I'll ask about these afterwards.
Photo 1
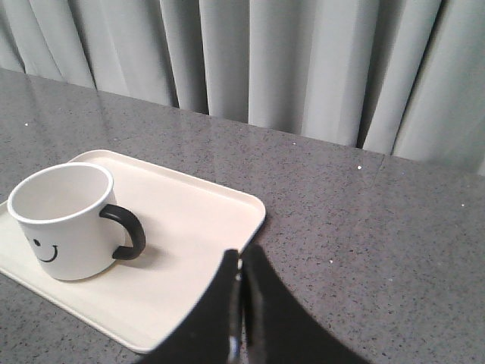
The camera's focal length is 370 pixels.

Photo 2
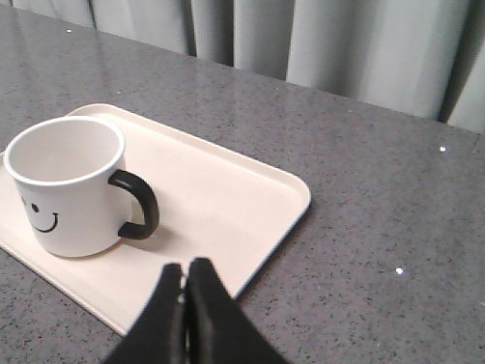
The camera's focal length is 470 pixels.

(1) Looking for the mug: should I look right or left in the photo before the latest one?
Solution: left
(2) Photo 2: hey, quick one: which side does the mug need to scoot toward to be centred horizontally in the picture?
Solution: right
